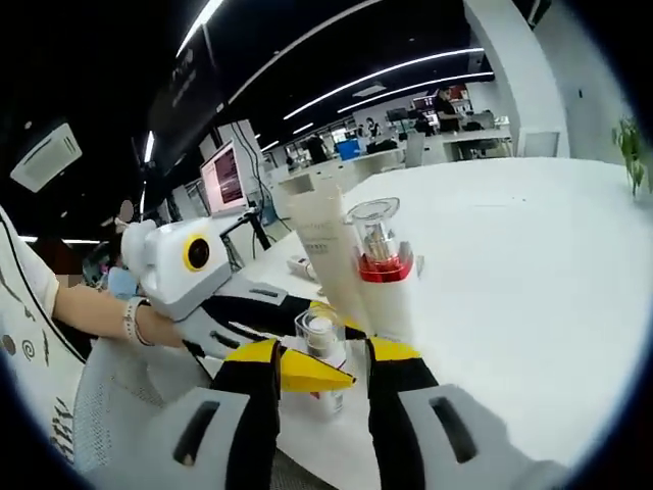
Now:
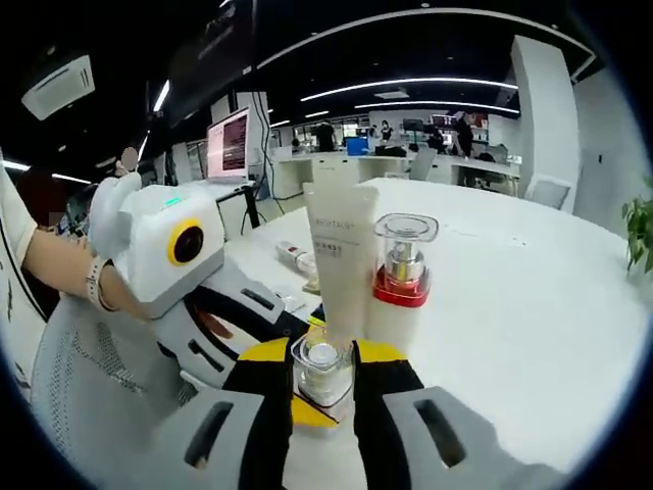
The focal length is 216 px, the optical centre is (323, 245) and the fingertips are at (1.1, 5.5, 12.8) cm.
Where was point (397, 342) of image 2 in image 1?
[396, 316]
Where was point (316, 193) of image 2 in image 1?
[295, 204]
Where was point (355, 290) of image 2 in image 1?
[346, 278]
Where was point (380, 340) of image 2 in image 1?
[388, 333]
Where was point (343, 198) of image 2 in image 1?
[316, 202]
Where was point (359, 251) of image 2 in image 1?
[341, 244]
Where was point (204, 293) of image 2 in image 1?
[218, 299]
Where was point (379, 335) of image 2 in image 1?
[379, 314]
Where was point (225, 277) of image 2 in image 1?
[235, 284]
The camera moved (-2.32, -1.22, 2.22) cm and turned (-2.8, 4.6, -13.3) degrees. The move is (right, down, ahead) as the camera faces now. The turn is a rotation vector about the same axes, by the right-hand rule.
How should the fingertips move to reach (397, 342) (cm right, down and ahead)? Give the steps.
In image 1: (396, 316)
Lens distortion: too large to triangulate
Depth by eye ≈ 14.2 cm
Right of the camera ≈ 5.5 cm
Down from the camera ≈ 7.2 cm
Offset = (right, down, depth) - fingertips = (5.5, 7.2, 14.2) - (1.1, 5.5, 12.8) = (4.4, 1.7, 1.4) cm
Is that point where the fingertips would close? maybe
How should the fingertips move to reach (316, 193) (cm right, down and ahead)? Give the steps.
In image 1: (295, 204)
Lens distortion: small
Without the rotation = (295, 204) rotated by (2.8, -4.6, 13.3) degrees = (289, 185)
Disparity in x = 289 - 316 = -27 px
Pixels from centre = 289 - 323 = -34 px
Depth = (focal length · move right - pixels from centre · move ahead) / disparity = (216 · (-2.32) - (-34) · 2.22) / (-27) = (-501.12 - (-75.48)) / (-27) = -425.64 / (-27) = 15.8 cm
Right of the camera = (x - centre x) · depth / focal length = (316 - 323) · 15.8 / 216 = -0.5 cm
Down from the camera = (y - centre y) · depth / focal length = (193 - 245) · 15.8 / 216 = -3.8 cm
Offset = (right, down, depth) - fingertips = (-0.5, -3.8, 15.8) - (1.1, 5.5, 12.8) = (-1.6, -9.3, 3.0) cm
Is that point where the fingertips would close? no
